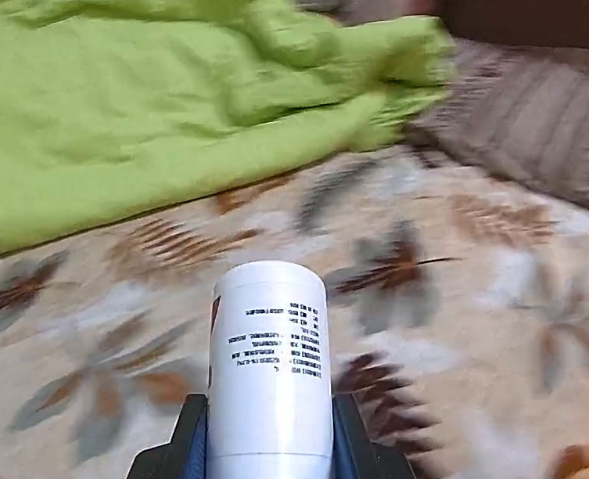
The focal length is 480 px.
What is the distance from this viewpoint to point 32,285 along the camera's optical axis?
0.436m

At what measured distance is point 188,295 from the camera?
0.416 meters

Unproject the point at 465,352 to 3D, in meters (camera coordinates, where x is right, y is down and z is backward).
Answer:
(0.129, 0.082, -0.337)

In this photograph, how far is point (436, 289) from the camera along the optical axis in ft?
1.356

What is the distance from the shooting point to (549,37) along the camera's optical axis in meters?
0.742

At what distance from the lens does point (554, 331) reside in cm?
34.6

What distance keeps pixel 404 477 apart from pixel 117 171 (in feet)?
1.786

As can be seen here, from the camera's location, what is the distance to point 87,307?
0.402m

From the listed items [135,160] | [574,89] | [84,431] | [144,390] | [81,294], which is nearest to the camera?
[84,431]

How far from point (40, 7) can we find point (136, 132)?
325 millimetres

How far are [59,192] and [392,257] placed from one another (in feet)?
1.260

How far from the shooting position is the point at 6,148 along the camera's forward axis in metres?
0.526

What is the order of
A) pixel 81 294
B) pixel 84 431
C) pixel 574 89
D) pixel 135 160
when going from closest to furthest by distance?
pixel 84 431 < pixel 81 294 < pixel 135 160 < pixel 574 89

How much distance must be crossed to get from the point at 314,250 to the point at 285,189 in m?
0.155

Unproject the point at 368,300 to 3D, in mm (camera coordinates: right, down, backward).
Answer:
(63, 52, -405)

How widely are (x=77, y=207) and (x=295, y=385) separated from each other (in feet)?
1.613

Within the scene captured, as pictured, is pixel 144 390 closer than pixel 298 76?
Yes

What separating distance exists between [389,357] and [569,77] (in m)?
0.600

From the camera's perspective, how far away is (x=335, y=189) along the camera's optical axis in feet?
1.978

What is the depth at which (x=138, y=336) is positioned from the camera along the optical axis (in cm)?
36.8

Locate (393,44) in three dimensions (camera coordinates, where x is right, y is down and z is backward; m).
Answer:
(0.143, -0.283, -0.647)

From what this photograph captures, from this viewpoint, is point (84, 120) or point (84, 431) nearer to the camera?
point (84, 431)

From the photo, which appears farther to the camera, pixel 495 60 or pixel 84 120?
pixel 495 60
